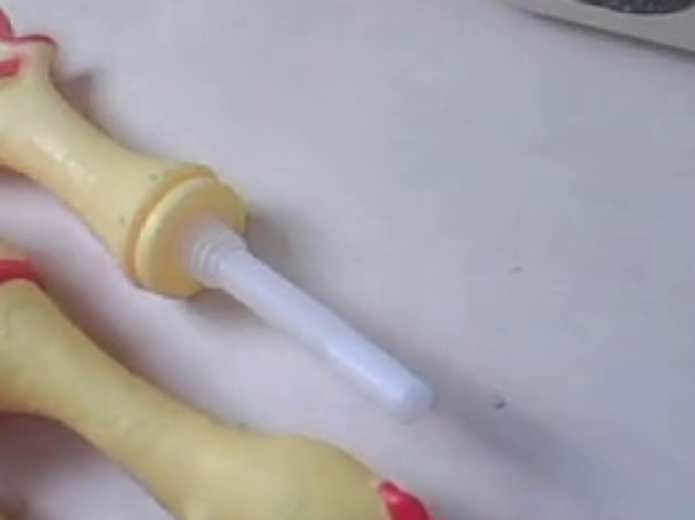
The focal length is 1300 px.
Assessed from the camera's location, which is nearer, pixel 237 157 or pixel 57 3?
pixel 237 157

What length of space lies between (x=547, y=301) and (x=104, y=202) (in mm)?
130

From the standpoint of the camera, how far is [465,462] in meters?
0.347

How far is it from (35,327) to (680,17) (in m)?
0.191

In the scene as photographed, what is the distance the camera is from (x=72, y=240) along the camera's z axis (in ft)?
1.374

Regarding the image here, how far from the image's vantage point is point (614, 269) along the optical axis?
0.353 meters

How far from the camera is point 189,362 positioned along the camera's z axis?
38.7 cm

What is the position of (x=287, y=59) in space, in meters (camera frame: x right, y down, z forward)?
(-0.019, -0.063, 0.416)

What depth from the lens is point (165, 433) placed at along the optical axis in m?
0.335

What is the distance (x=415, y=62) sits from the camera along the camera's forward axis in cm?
39.9

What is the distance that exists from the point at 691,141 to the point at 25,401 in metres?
0.195

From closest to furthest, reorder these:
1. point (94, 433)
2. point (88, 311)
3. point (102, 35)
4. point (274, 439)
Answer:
point (274, 439) → point (94, 433) → point (88, 311) → point (102, 35)

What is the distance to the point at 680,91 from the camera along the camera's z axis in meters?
0.367

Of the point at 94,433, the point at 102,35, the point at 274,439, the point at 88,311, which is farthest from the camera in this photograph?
the point at 102,35

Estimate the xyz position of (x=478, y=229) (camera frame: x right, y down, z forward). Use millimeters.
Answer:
(37, -8, 371)

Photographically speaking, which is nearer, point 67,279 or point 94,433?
point 94,433

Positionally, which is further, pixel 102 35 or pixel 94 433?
pixel 102 35

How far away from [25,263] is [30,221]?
0.206 ft

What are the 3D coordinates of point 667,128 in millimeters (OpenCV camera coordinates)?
(86, -35, 364)

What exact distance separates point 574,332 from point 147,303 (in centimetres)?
13.1

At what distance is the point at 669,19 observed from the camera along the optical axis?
1.162 ft

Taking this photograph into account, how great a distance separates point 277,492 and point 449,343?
7.6cm

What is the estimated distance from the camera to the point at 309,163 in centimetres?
39.9
